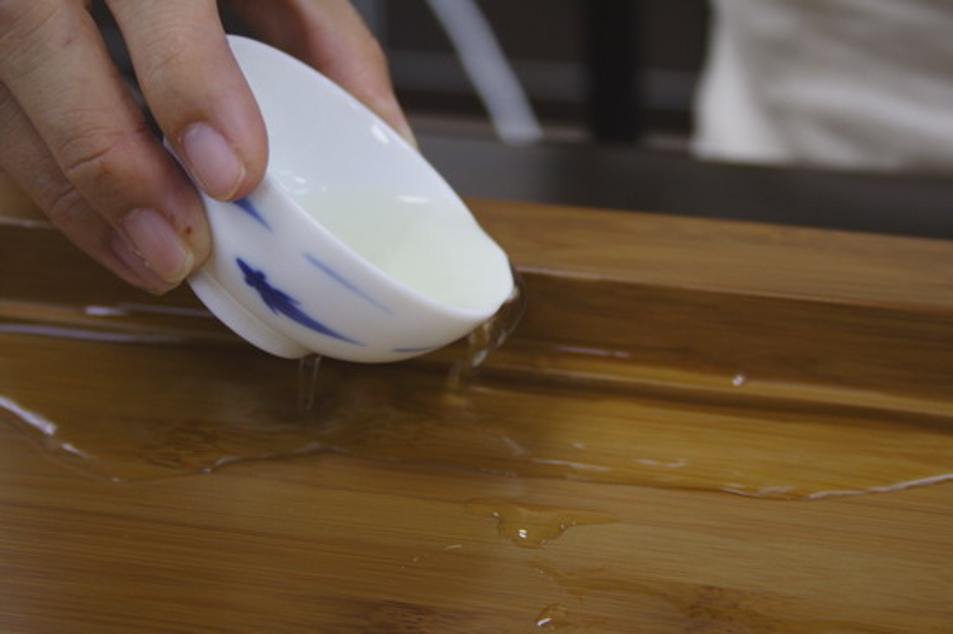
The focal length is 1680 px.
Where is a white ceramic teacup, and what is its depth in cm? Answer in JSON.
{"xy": [342, 234], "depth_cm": 28.9}
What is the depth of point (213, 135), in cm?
24.9
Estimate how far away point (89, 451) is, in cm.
27.0
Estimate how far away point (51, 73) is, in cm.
25.9
